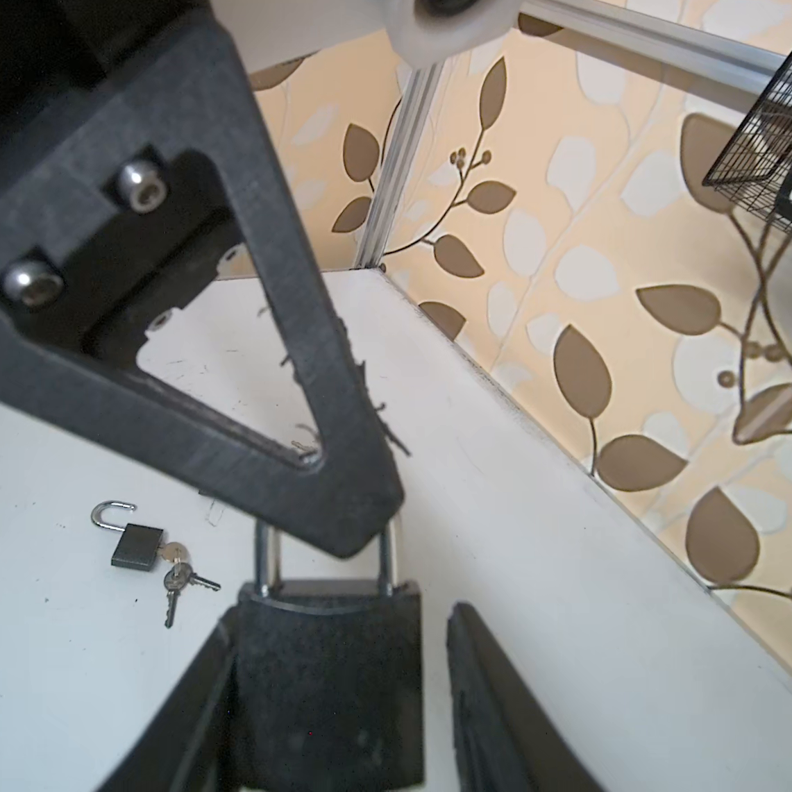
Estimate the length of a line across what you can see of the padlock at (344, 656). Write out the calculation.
Actual size ≈ 3.0 cm
Endpoints: (237, 656), (420, 656)
Apparent size = 420 - 237 = 183 px
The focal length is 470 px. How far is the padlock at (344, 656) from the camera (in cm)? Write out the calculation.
Depth = focal length × actual size / apparent size = 470 × 3.0 / 183 = 7.7 cm
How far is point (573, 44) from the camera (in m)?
0.57
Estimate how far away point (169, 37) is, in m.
0.07
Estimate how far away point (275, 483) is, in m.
0.07
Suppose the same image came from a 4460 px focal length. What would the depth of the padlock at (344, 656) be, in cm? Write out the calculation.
Depth = focal length × actual size / apparent size = 4460 × 3.0 / 183 = 73.1 cm
